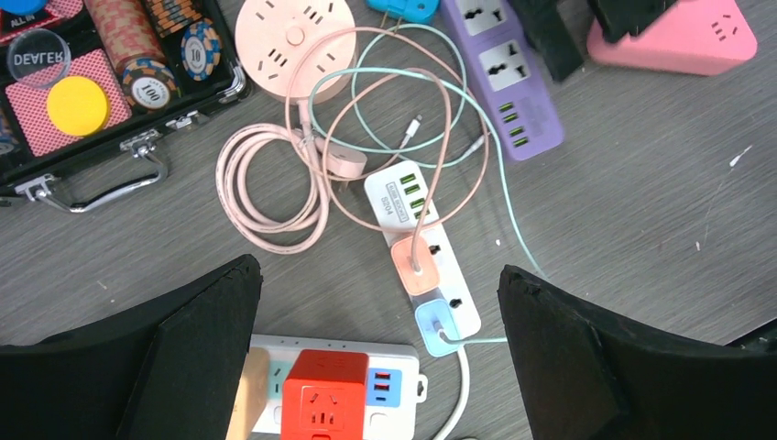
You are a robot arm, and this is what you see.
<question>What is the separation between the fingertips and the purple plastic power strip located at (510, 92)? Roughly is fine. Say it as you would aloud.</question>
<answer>two hundred forty millimetres</answer>
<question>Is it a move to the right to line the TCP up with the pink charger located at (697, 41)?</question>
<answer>yes</answer>
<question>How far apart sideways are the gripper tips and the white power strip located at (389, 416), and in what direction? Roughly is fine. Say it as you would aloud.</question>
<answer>four millimetres to the right</answer>
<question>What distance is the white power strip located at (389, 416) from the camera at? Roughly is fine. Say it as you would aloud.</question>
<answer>three hundred forty-two millimetres</answer>
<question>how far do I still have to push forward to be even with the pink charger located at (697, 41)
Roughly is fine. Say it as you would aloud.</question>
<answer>two hundred thirty-three millimetres</answer>
